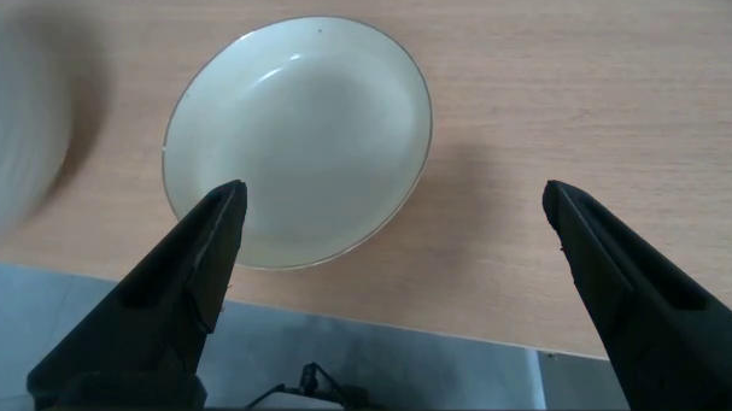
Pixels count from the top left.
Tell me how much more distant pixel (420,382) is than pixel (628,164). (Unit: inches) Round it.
28 inches

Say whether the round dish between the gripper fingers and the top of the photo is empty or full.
The dish is empty.

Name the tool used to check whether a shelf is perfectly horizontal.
A spirit level

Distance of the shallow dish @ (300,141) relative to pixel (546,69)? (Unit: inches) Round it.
6 inches

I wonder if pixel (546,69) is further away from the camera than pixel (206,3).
no

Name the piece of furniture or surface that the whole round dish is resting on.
The dish is resting on a wooden tabletop.

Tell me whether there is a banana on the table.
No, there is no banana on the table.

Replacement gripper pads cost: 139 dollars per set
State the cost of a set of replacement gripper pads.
A set of replacement gripper pads costs 139 dollars.

